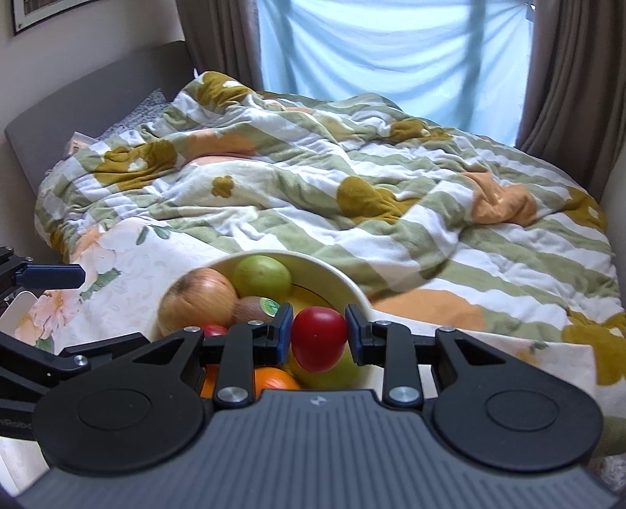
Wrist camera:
Checking the point at column 334, row 40 against the red tomato near column 319, row 339, the one with less depth is the red tomato near column 319, row 339.
The estimated distance from the red tomato near column 319, row 339 to the point at column 387, row 47 is 1.312 metres.
Of the point at column 150, row 160 and the point at column 300, row 88, the lower depth value goes to the point at column 150, row 160.
The point at column 387, row 47 has a depth from the camera of 1.033 metres.
Of the point at column 168, row 15 and the point at column 521, row 283, the camera is farther from the point at column 168, row 15.
